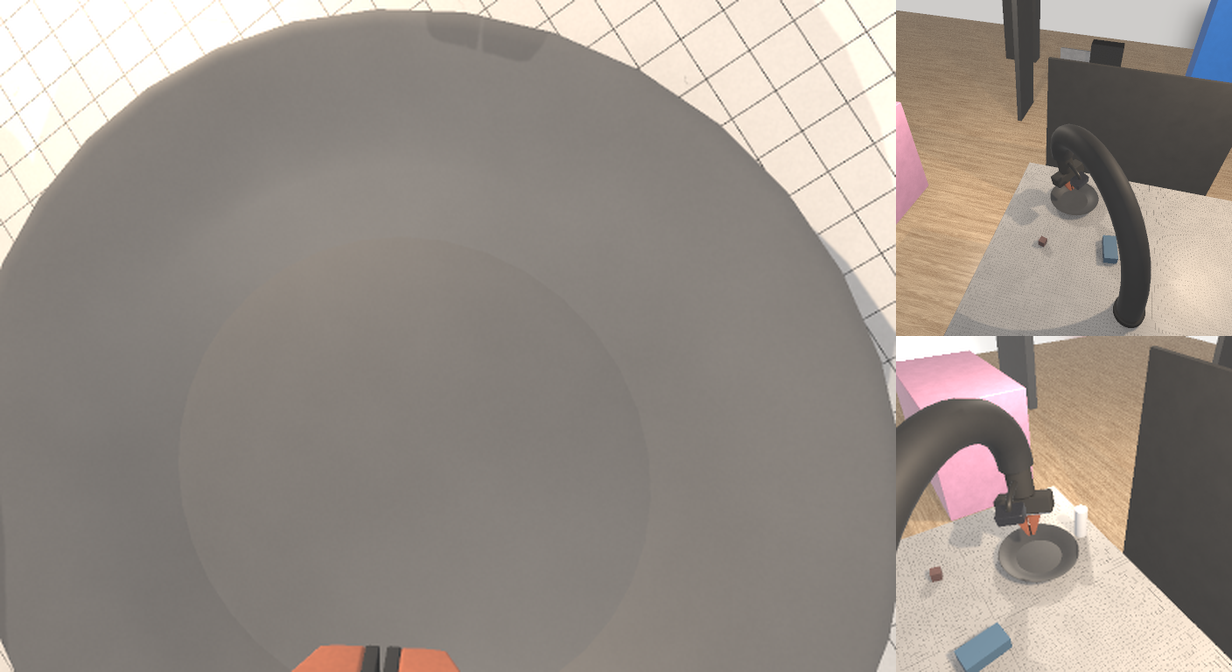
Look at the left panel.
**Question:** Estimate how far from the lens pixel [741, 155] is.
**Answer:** 125 mm

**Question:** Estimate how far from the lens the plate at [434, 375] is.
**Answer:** 158 mm

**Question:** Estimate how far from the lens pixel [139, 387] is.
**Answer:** 167 mm

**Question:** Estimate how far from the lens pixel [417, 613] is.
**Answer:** 164 mm

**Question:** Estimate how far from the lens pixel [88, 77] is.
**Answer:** 172 mm

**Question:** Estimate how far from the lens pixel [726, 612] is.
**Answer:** 143 mm

